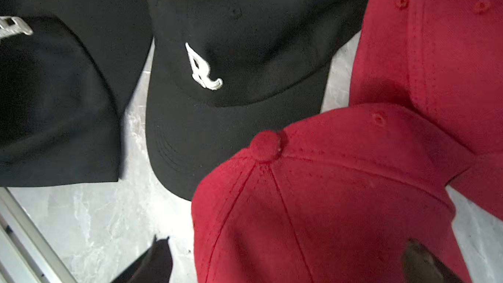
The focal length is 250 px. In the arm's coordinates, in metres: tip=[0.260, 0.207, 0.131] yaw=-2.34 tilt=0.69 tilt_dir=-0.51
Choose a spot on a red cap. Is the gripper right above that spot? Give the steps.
Red cap: at (309, 211)
Going straight down, the gripper lands at: (293, 243)
Offset right in the picture ≈ 0.006 m
Offset up in the picture ≈ 0.013 m
Picture right, in the arm's axes = (cos(yaw), sin(yaw)) = (cos(-2.34), sin(-2.34)) = (-0.696, -0.718)
Picture up, in the arm's axes = (-sin(yaw), cos(yaw)) = (0.718, -0.696)
Move = offset right × picture right + offset up × picture up = 0.006 × (-0.696, -0.718) + 0.013 × (0.718, -0.696) = (0.005, -0.013) m
Goal = tip + move = (0.260, 0.207) + (0.005, -0.013) = (0.265, 0.194) m
Length of the move = √(0.005² + (-0.013)²) = 0.014 m
Lined up (within 0.02 m)? 0.014 < 0.02, so yes
